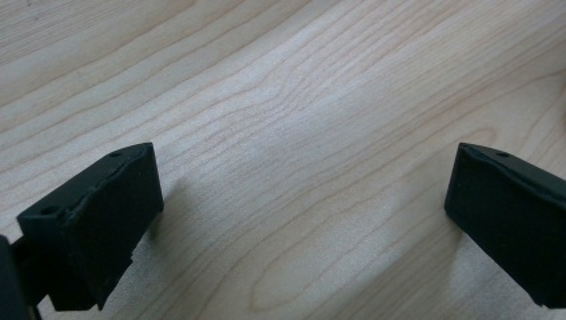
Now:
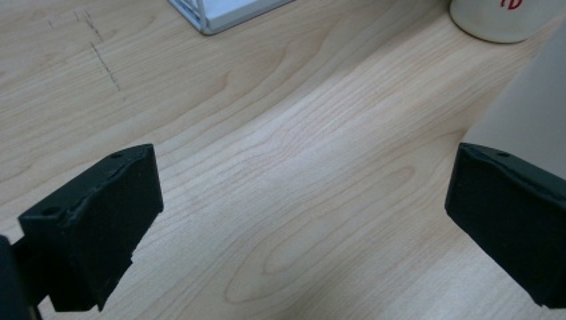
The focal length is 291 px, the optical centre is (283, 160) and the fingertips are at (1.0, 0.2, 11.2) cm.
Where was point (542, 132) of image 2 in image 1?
out of view
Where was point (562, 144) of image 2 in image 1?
out of view
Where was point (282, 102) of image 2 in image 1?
[284, 24]
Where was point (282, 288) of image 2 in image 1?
out of view
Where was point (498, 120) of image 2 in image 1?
out of view
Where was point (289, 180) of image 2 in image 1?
[293, 149]
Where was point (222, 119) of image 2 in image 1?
[189, 50]
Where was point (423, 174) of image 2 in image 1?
[512, 139]
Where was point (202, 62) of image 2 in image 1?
out of view
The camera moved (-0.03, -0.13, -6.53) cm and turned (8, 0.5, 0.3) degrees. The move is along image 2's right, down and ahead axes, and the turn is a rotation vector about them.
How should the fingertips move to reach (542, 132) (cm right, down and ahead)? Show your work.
Same point in image 1: out of view, so can't triangulate
Depth by eye ≈ 12.6 cm
Right of the camera ≈ 11.4 cm
Down from the camera ≈ -1.2 cm
From the fingertips = (right, down, depth) − fingertips = (11.4, -1.2, 12.6) − (1.0, 0.2, 11.2) = (10.4, -1.4, 1.4) cm
Between the fingers? no
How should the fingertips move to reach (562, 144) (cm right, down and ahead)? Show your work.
Same point in image 1: out of view, so can't triangulate
Depth by eye ≈ 12.0 cm
Right of the camera = (x − centre x) × depth ÷ focal length = (562 − 283) × 12.0 ÷ 291 = 11.5 cm
Down from the camera = (y − centre y) × depth ÷ focal length = (144 − 160) × 12.0 ÷ 291 = -0.7 cm
From the fingertips = (right, down, depth) − fingertips = (11.5, -0.7, 12.0) − (1.0, 0.2, 11.2) = (10.5, -0.9, 0.8) cm
Between the fingers? no
